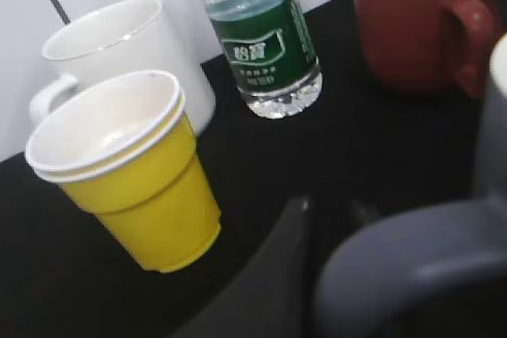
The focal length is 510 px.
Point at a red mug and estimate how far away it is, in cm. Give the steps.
Location: (428, 13)
Endpoints: (359, 26), (498, 6)
Size in the image = sqrt((498 - 359)**2 + (26 - 6)**2) = 140 px
Actual size ~ 7.9 cm
Depth = focal length * actual size / size in the image = 510 * 7.9 / 140 = 28.8 cm
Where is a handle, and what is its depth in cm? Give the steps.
Location: (41, 104)
Endpoints: (31, 116), (71, 75)
Size in the image = sqrt((71 - 31)**2 + (116 - 75)**2) = 57 px
Actual size ~ 3.2 cm
Depth = focal length * actual size / size in the image = 510 * 3.2 / 57 = 28.6 cm
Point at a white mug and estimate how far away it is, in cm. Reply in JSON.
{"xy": [85, 58], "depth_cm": 29.5}
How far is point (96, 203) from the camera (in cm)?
21.7
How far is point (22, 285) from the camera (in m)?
0.27
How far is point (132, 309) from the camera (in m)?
0.23
